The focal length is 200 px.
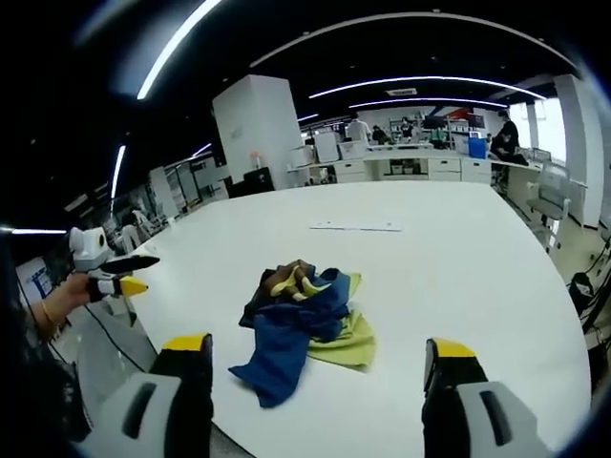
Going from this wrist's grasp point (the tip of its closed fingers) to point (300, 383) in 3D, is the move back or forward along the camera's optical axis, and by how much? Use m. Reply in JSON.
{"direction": "forward", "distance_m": 0.095}

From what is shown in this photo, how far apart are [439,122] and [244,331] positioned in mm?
6097

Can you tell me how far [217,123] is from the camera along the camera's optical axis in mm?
2657

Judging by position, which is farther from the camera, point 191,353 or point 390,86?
point 390,86

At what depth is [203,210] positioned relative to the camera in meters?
1.580

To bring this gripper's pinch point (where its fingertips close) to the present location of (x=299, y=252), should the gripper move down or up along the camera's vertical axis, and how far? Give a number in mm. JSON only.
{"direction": "up", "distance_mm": 37}

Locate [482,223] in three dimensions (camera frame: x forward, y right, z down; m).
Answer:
(0.454, 0.508, -0.066)

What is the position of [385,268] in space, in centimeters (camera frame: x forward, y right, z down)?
(40.0, 14.6, 4.8)

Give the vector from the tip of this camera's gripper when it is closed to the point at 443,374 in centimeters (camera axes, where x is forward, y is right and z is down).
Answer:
(-6.7, 4.4, 0.0)

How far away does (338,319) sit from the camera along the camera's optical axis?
0.969 feet

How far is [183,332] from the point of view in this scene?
1.101ft

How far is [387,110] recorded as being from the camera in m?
4.958

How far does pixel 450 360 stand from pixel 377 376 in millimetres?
181

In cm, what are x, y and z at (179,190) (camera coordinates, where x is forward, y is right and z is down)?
(488.4, -402.6, -165.3)

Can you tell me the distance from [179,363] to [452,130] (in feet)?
20.190

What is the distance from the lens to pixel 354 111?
212.00 inches

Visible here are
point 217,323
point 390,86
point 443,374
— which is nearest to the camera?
point 443,374

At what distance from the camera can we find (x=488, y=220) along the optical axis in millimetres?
459

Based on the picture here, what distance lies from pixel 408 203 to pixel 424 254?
13.78 inches

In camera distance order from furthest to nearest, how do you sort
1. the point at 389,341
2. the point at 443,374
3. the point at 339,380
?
the point at 389,341, the point at 339,380, the point at 443,374

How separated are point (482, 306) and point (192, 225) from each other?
145.6cm

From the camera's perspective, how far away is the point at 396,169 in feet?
13.395

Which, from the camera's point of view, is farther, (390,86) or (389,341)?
(390,86)

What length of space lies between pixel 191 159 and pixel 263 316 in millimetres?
6368

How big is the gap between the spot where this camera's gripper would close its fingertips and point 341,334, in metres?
0.171

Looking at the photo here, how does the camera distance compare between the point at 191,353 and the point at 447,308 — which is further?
the point at 447,308

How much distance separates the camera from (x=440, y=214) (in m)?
0.562
